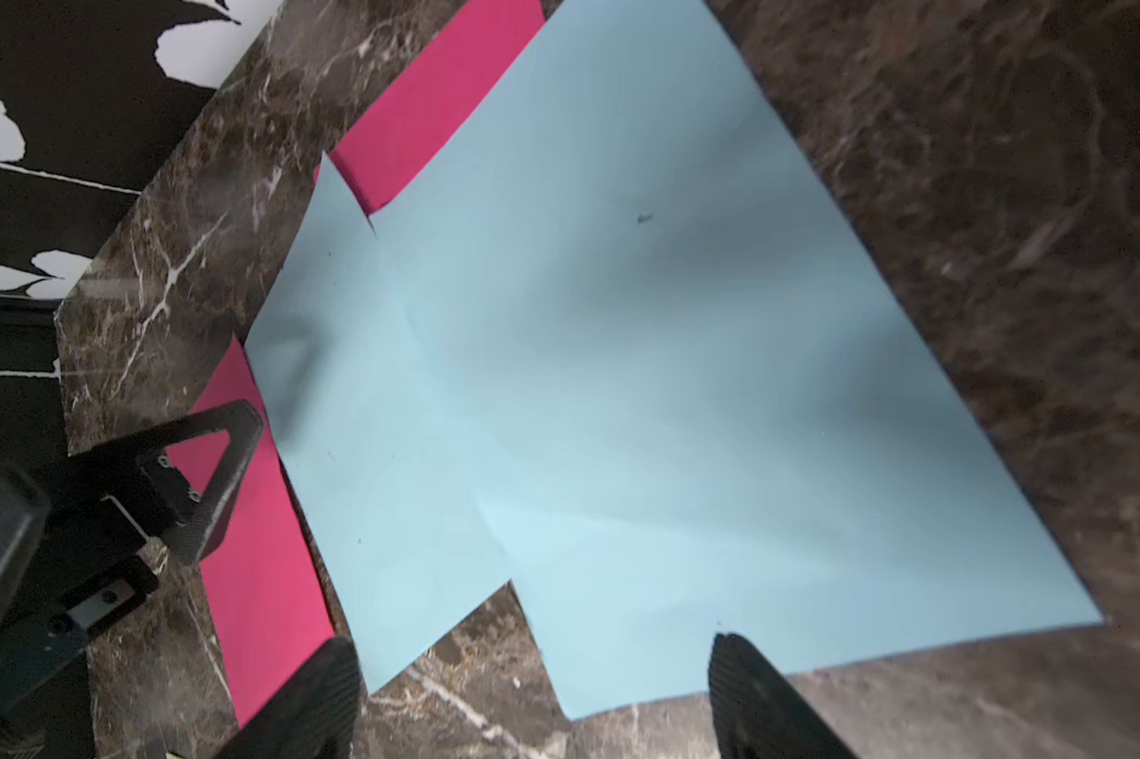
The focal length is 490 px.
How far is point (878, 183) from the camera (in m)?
0.12
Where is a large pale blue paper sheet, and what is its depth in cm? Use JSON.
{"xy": [730, 457], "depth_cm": 14.2}
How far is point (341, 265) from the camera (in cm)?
24.9
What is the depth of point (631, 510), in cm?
16.0
